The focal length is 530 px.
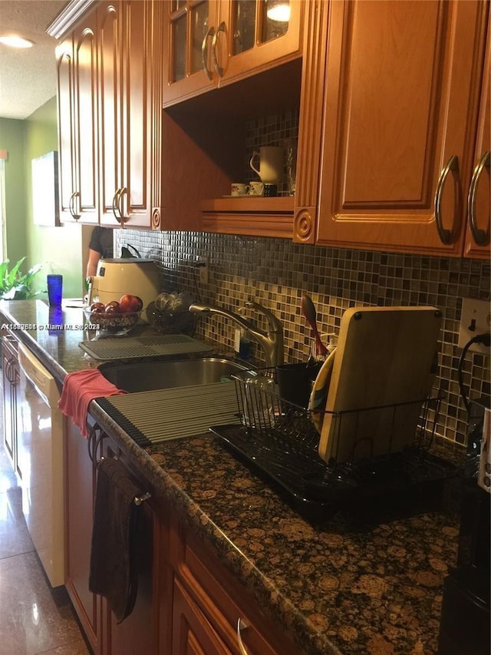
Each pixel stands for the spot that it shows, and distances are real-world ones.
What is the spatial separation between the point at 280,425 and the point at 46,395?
99 centimetres

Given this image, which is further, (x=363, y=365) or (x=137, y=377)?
(x=137, y=377)

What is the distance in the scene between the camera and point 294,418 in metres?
1.10

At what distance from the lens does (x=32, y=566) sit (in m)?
2.28

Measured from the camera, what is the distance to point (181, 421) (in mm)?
1318

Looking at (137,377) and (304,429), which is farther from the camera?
(137,377)

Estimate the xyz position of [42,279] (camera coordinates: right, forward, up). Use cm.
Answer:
(-200, 523, 47)

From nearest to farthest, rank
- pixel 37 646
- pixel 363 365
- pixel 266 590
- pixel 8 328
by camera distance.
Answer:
pixel 266 590, pixel 363 365, pixel 37 646, pixel 8 328

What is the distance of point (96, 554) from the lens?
133cm

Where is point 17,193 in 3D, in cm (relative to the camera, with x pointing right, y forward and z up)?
(-243, 566, 142)

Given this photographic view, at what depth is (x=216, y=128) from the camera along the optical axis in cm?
187

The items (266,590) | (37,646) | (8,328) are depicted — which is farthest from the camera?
(8,328)

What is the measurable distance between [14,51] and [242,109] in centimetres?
214

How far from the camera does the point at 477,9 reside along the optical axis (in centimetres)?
77

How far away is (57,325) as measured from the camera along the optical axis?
2369 mm

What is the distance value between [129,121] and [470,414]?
1.78 metres

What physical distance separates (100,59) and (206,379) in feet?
4.66

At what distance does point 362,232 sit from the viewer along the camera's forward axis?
100 cm

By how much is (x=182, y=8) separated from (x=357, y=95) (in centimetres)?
90

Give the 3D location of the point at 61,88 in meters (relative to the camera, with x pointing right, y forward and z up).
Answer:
(-0.93, 2.69, 1.21)

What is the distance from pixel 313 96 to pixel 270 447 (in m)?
0.73

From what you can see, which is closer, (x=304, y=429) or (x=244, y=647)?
(x=244, y=647)

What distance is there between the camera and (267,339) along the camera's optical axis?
1592mm
